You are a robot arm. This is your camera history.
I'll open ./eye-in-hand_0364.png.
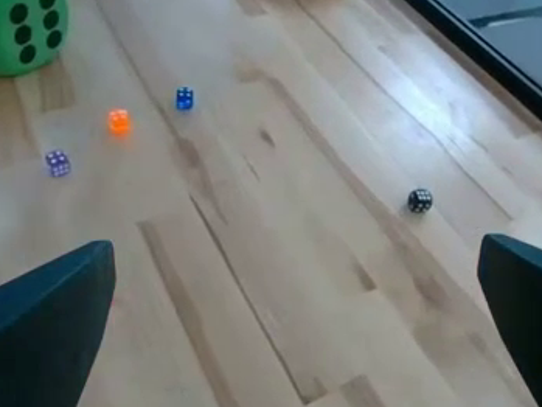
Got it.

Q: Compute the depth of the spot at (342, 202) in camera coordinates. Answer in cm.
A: 39.3 cm
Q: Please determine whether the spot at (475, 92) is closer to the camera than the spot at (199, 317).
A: no
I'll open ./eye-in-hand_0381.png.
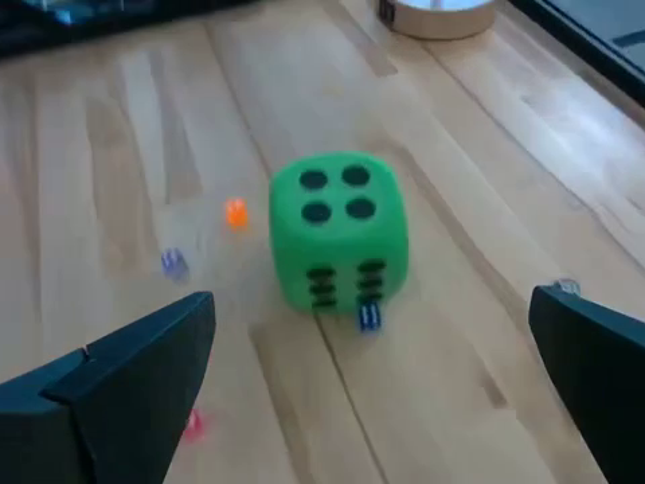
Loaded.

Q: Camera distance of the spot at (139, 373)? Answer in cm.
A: 7.5 cm
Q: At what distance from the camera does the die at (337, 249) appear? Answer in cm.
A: 23.7 cm
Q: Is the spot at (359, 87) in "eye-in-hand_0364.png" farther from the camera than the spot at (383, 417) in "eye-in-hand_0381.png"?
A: yes
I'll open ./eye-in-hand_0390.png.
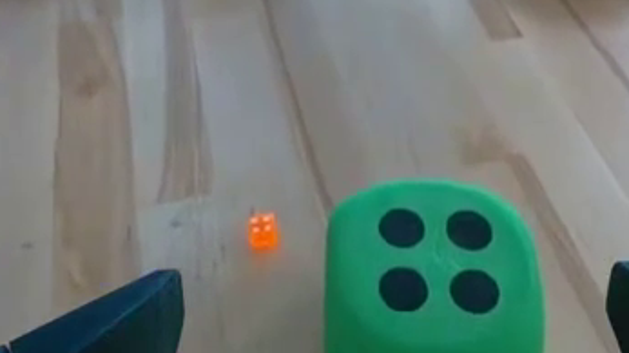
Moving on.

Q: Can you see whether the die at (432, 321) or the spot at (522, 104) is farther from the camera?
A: the spot at (522, 104)
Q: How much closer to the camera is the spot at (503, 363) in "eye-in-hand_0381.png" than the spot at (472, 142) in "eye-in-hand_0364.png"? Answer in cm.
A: 19.3 cm
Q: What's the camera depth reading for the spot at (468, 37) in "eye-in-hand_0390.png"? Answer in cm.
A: 40.4 cm
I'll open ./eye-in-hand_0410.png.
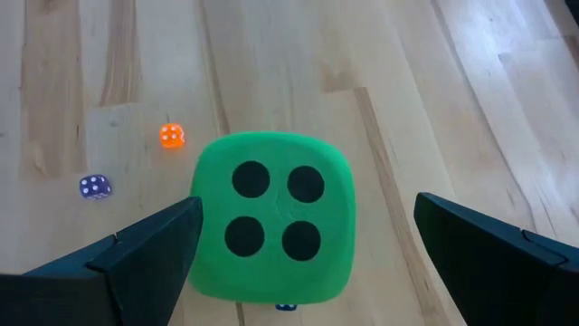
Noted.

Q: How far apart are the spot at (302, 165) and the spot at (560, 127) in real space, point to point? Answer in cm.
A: 25.5 cm
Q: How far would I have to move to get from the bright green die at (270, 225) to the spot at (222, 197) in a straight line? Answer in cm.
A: 2.5 cm
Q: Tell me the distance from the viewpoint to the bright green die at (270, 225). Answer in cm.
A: 13.0 cm
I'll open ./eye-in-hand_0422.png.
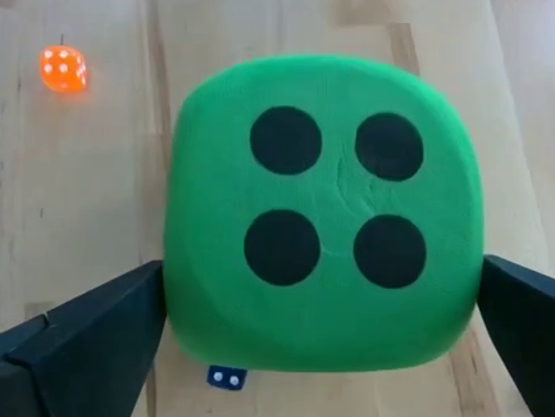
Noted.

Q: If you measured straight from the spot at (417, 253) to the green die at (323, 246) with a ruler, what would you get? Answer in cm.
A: 2.2 cm
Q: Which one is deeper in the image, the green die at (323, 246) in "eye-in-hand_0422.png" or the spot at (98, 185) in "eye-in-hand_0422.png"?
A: the spot at (98, 185) in "eye-in-hand_0422.png"
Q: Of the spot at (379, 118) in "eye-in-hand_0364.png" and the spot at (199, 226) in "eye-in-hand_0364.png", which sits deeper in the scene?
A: the spot at (379, 118) in "eye-in-hand_0364.png"
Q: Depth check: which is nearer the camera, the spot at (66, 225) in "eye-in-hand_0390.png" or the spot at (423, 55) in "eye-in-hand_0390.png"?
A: the spot at (66, 225) in "eye-in-hand_0390.png"
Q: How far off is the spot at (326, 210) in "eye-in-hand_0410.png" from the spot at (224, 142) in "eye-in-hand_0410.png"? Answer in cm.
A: 5.8 cm
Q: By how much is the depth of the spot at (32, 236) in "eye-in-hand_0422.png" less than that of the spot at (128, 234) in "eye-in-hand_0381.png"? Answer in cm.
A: 18.0 cm
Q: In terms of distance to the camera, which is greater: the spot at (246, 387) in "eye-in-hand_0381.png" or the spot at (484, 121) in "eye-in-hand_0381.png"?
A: the spot at (484, 121) in "eye-in-hand_0381.png"
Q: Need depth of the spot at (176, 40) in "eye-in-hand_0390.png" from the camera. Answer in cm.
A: 40.7 cm
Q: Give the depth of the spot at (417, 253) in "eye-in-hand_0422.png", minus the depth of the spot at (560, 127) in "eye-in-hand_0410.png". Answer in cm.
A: -15.5 cm
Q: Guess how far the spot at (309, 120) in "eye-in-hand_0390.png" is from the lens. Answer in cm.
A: 36.0 cm
